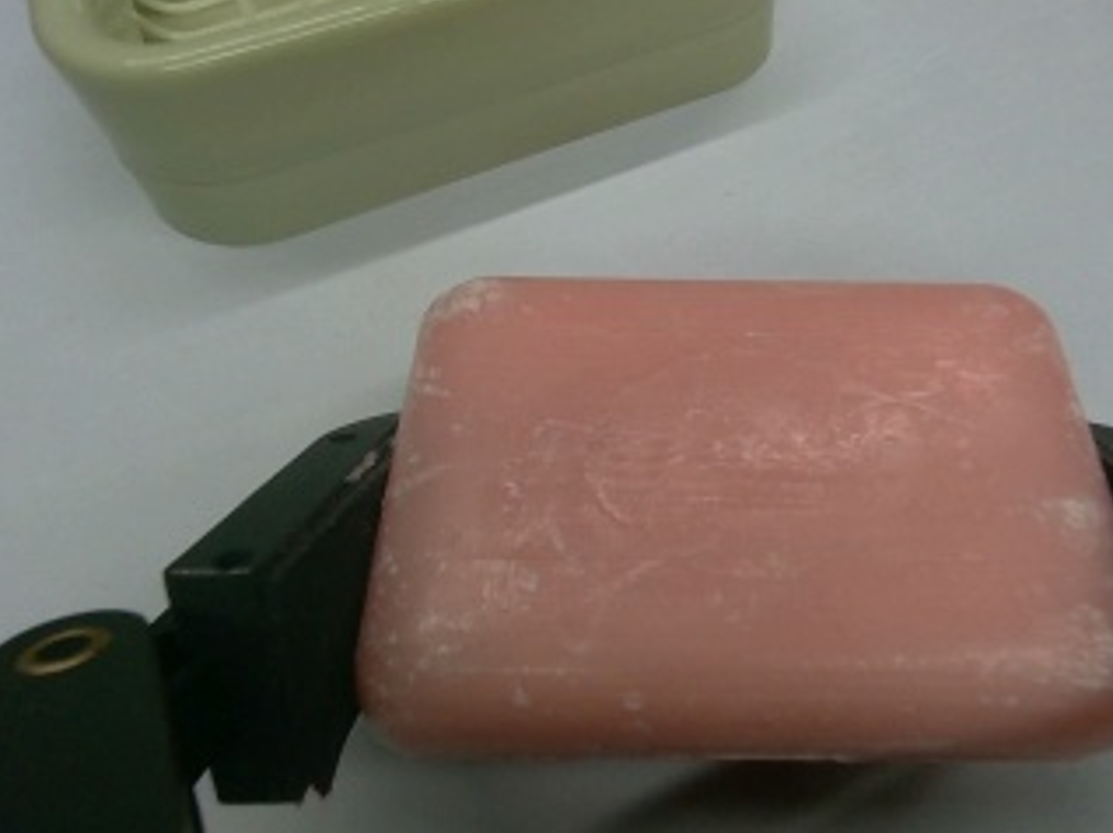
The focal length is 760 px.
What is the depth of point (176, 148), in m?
0.113
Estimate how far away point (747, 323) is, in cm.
8.1
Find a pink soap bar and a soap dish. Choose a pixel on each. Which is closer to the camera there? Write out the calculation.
Pink soap bar: pixel (754, 537), depth ~ 6.9 cm
Soap dish: pixel (292, 106), depth ~ 11.4 cm
Comparison: 6.9 < 11.4
Closer to the camera: pink soap bar
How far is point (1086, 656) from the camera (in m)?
0.065
